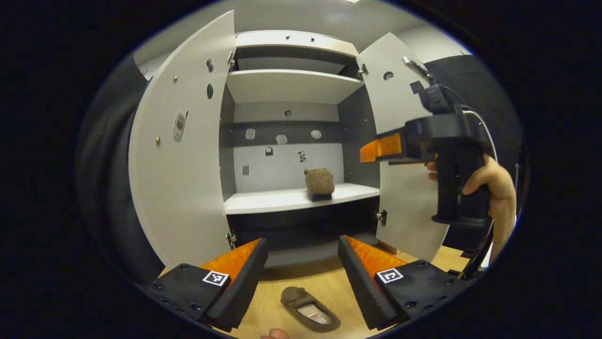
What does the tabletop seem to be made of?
The tabletop seems to be made of light-coloured wood.

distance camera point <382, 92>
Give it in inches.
15.2 inches

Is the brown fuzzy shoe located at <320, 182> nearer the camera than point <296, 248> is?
Yes

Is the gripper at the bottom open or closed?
The gripper is open, with a wide gap between its two jaws.

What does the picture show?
A fisheye view shows an open white cabinet with a fuzzy brown object on its shelf, a brown shoe-like item on the surface in front, and a hand holding another black and orange gripper on the right.

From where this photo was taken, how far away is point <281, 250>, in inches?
18.4 inches

